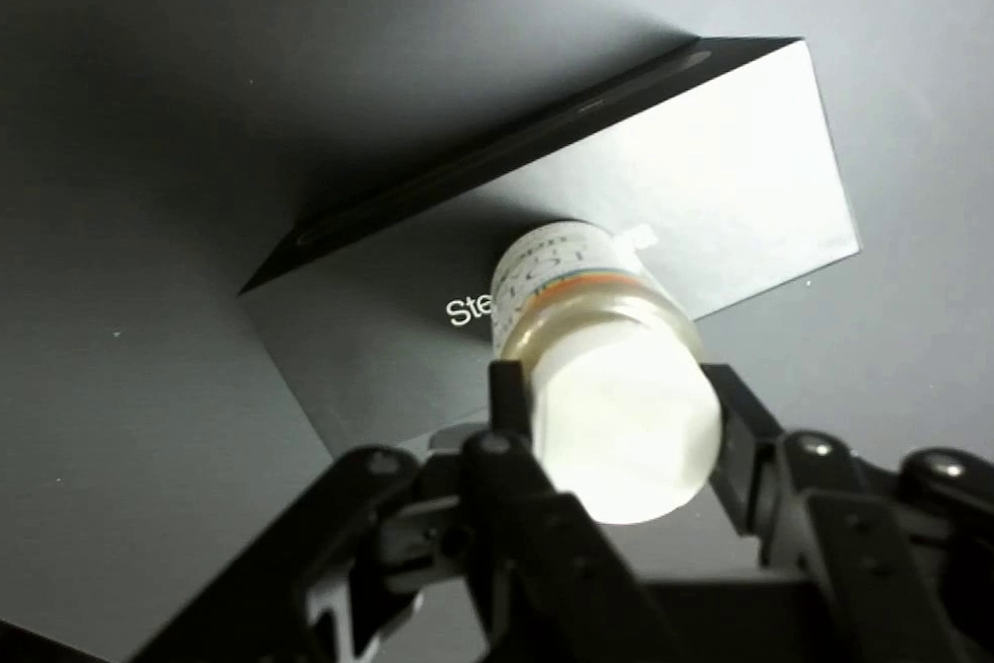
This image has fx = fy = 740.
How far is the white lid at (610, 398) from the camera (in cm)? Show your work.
Physical span ≈ 4.1 cm
Opposite edges: (571, 333), (675, 507)
Span in pixels = √((675 - 571)² + (507 - 333)²) = 203 px
Distance from the camera = focal length · physical span / span in pixels = 740 · 4.1 / 203 = 14.9 cm
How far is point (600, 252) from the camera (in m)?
0.21
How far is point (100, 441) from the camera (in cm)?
38.3
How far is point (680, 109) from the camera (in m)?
0.23
